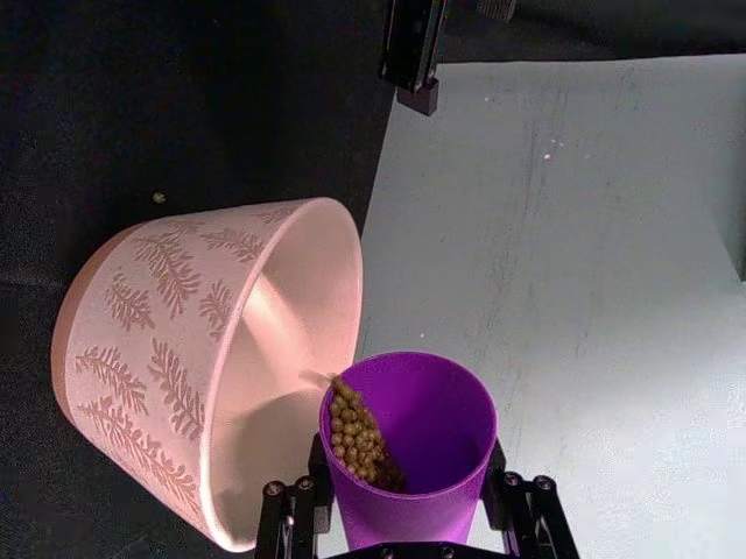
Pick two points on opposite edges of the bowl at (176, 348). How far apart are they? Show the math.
Actual span ~ 11.2 cm
Opposite edges: (123, 469), (317, 198)
Span in the image = sqrt((317 - 123)**2 + (469 - 198)**2) = 333 px
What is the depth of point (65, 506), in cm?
18.1
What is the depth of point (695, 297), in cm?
66.0
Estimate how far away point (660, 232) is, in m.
0.682
